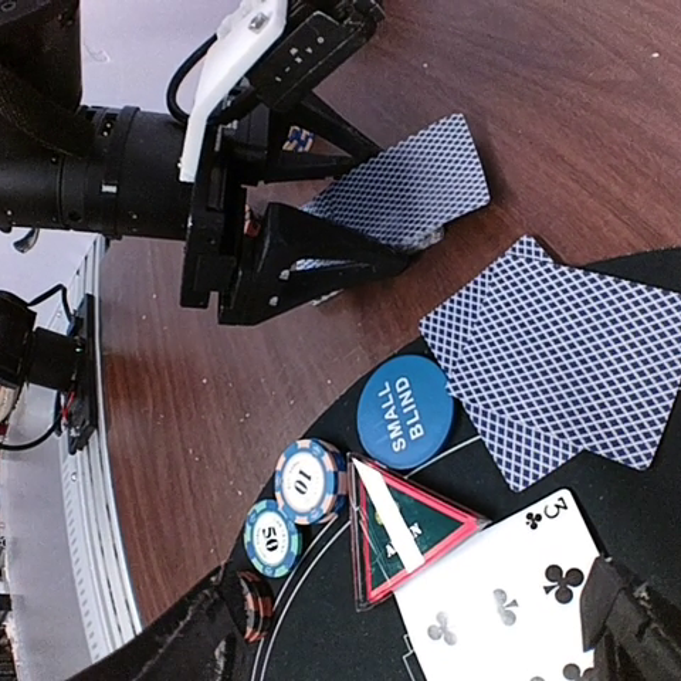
Is the club card @ x=490, y=613 leftward or rightward of the gripper? -> right
Estimate how far from the lens the blue round button @ x=405, y=417 is. In mm, please. Roughly is fine. Digits only. -> 199
Work out how far left or right the blue round button @ x=405, y=417 is from the claw. In mm, please. Roughly is fine. -> 4 to the left
Quick one: in the hand's frame, is the club card @ x=490, y=613 up or down from the tool line, and how far? In mm, please. Roughly is fine. -> 68 down
Does the TCP fall short of the club card @ x=490, y=613 after 18 mm along its heading? Yes or no? -> Yes
